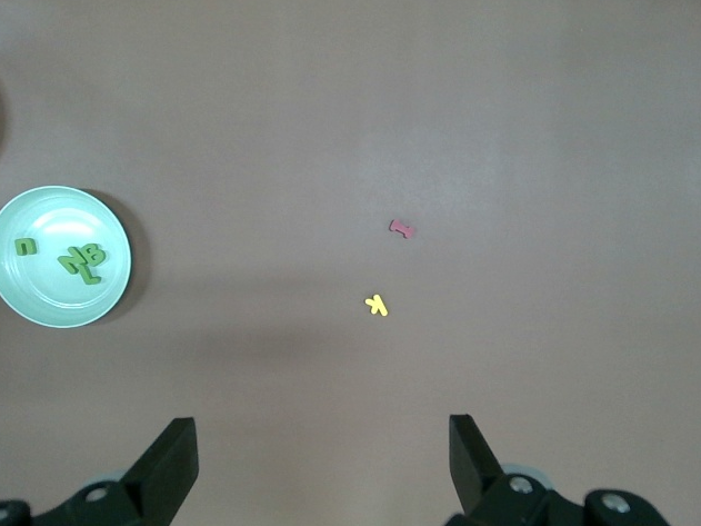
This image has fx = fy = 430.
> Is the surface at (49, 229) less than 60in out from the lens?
Yep
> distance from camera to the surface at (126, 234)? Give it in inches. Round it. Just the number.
23
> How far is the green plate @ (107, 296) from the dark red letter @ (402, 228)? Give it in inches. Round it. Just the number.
16
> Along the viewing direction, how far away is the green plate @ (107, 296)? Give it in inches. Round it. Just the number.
23
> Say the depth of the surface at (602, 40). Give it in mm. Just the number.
555
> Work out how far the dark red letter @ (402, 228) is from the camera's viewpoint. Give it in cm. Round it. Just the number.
58
